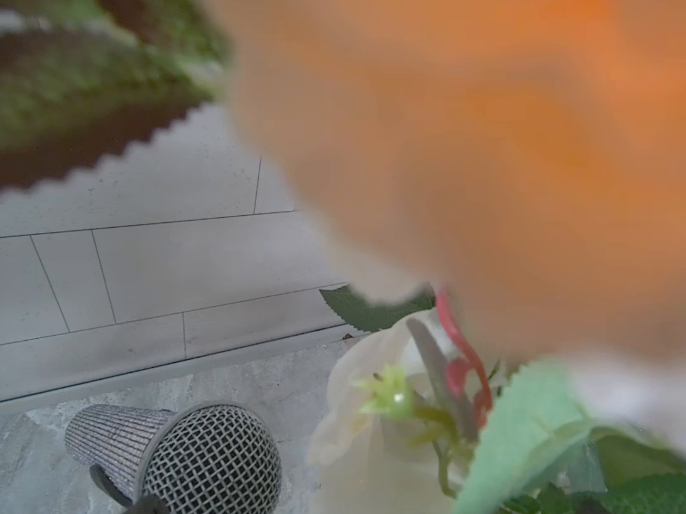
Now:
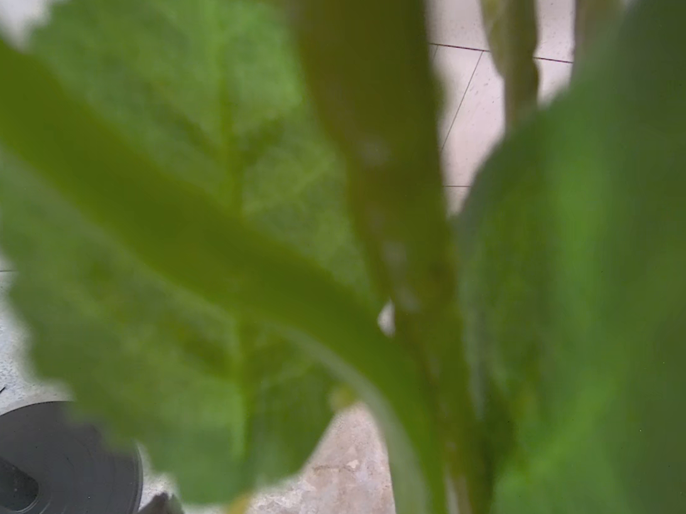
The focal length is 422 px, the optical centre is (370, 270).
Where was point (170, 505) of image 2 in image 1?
on the gripper
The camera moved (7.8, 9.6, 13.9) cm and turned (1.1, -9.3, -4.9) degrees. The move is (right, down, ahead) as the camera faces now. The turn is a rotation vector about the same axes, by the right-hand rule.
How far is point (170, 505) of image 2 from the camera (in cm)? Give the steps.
Same point in image 1: it moves with the camera, so can't triangulate
Estimated depth ≈ 9.0 cm
